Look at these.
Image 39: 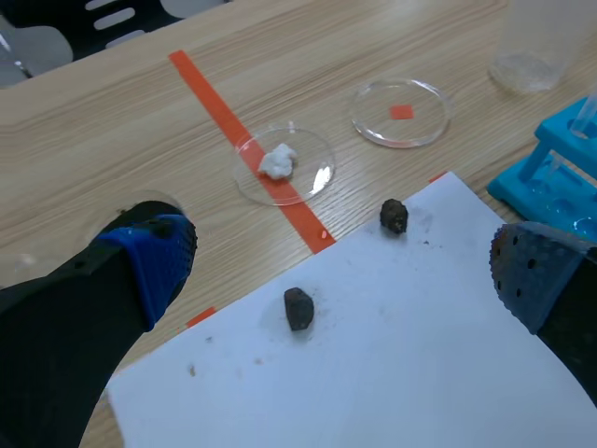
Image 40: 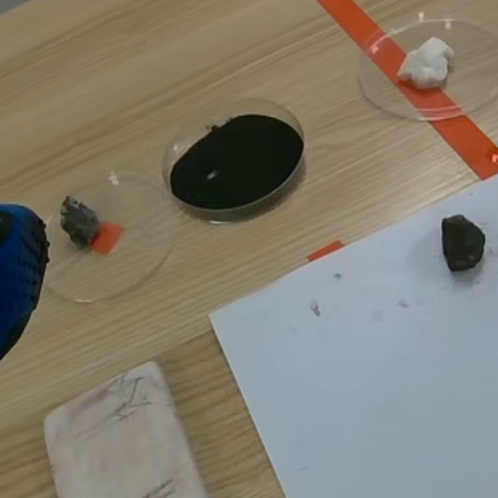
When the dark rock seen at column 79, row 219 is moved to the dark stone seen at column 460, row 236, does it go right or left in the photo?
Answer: right
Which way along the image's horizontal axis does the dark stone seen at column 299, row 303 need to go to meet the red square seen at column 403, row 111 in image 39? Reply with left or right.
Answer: right
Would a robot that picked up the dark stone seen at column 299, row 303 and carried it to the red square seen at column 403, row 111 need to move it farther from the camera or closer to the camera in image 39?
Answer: farther
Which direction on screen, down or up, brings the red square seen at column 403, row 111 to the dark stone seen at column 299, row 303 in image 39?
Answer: down
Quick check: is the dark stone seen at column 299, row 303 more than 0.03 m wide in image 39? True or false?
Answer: false
